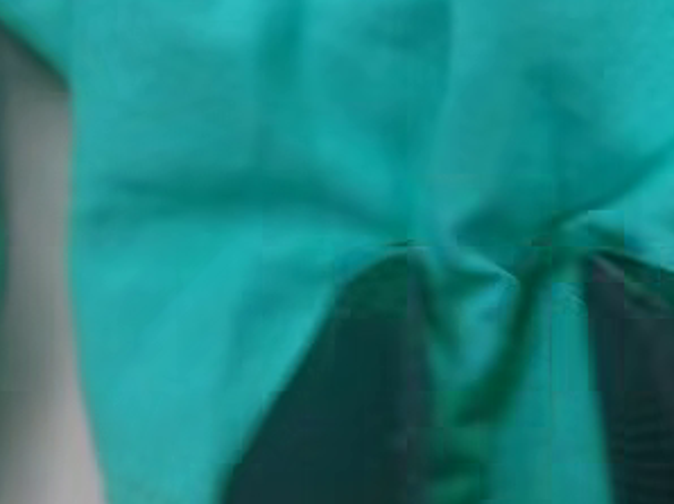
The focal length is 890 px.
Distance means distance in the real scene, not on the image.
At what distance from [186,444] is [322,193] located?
0.030 m

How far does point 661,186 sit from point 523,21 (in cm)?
2.2

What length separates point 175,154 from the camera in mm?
98

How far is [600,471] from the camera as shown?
91 millimetres

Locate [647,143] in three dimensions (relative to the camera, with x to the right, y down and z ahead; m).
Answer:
(0.033, -0.011, 0.091)

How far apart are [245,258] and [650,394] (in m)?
0.046

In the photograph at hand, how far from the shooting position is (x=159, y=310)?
0.327ft

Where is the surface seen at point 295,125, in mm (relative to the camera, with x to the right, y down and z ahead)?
(-4, -14, 97)

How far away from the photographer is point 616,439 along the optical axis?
0.085 m

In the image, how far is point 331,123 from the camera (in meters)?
0.097

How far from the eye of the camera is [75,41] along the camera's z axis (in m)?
0.098

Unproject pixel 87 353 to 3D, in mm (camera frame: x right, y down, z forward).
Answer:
(-28, 11, 102)

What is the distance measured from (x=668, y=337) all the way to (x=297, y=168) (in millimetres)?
44

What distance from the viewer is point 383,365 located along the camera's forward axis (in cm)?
7.3

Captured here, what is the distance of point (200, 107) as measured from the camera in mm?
96

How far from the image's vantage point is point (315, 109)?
96 mm

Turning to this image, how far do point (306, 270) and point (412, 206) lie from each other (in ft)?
0.044
